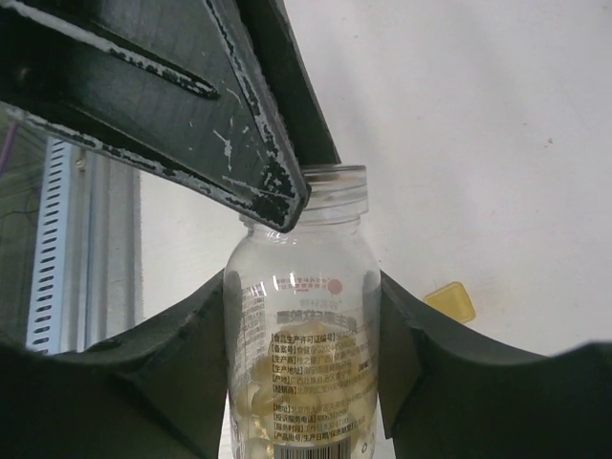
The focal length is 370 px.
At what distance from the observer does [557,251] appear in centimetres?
30.5

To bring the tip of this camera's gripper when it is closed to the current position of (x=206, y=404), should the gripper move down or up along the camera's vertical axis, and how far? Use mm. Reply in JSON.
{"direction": "down", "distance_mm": 28}

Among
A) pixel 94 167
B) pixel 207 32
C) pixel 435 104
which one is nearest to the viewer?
pixel 207 32

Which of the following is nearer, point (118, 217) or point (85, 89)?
point (85, 89)

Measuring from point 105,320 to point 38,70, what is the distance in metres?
0.324

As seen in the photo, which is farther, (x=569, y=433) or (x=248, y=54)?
(x=248, y=54)

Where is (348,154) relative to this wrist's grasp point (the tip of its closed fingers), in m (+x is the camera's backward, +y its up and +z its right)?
(-0.225, 0.096, 0.043)

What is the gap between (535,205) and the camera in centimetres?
32.2

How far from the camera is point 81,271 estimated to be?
382 millimetres

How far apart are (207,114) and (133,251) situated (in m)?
0.333

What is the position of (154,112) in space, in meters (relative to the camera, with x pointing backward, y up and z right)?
(-0.090, 0.029, -0.037)

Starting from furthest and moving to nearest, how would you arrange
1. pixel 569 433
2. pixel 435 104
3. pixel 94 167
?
pixel 94 167 > pixel 435 104 > pixel 569 433

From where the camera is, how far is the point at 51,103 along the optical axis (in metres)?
0.089

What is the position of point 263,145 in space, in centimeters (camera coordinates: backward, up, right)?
(-8.7, 2.0, -1.0)

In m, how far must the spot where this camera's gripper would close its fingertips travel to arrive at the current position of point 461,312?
0.159

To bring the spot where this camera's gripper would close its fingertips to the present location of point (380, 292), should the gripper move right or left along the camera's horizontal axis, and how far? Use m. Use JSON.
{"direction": "right", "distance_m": 0.024}

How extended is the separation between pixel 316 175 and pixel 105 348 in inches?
2.58

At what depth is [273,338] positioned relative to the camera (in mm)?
105

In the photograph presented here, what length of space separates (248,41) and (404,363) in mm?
86

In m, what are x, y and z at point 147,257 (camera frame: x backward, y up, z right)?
(-0.372, -0.026, -0.160)

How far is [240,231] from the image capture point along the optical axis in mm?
363

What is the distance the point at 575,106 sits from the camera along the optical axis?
0.349 m

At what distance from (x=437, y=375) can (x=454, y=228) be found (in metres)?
0.280

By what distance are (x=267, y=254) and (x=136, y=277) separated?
0.305 meters

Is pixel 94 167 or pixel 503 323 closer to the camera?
pixel 503 323

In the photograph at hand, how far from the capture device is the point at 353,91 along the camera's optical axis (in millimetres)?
401

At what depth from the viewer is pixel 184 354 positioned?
8.1 centimetres
